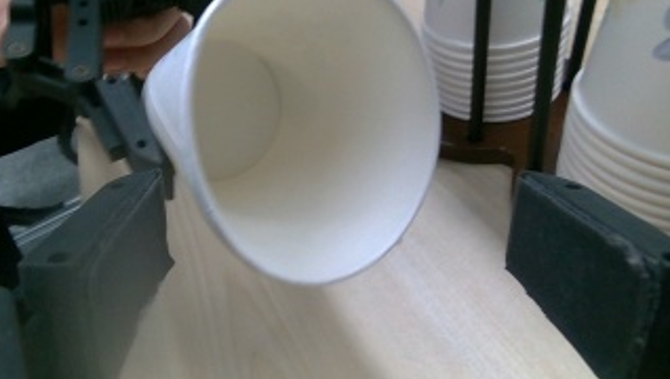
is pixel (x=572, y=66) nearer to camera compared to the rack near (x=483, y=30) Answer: No
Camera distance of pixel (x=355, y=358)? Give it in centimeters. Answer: 18.6 cm
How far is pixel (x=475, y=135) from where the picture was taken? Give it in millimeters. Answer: 239 mm
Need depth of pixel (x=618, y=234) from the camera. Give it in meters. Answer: 0.073 m
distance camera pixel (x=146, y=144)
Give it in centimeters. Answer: 13.1 cm
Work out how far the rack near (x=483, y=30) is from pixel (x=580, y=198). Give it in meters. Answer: 0.135 m
